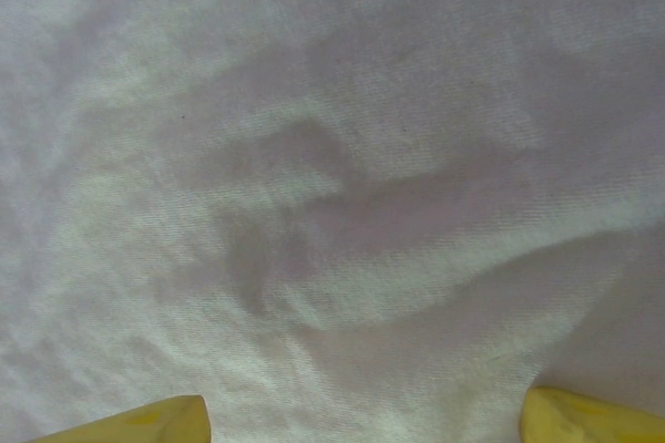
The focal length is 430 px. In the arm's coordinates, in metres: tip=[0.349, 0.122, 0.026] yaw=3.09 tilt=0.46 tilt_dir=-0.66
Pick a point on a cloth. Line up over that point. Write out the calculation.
Cloth: at (348, 209)
Going straight down, the gripper lands at: (385, 385)
Gap right in the picture ≈ -0.008 m
Gap up in the picture ≈ 0.043 m
Picture right, in the arm's axes = (cos(yaw), sin(yaw)) = (cos(3.09), sin(3.09)) = (-0.999, 0.052)
Picture up, in the arm's axes = (-sin(yaw), cos(yaw)) = (-0.052, -0.999)
Move = gap right × picture right + gap up × picture up = -0.008 × (-0.999, 0.052) + 0.043 × (-0.052, -0.999) = (0.006, -0.043) m
Goal = tip + move = (0.349, 0.122) + (0.006, -0.043) = (0.355, 0.079) m
Distance to move = √(0.006² + (-0.043)²) = 0.043 m
Lined up to begin with (within 0.02 m)? 0.043 ≥ 0.02, so no
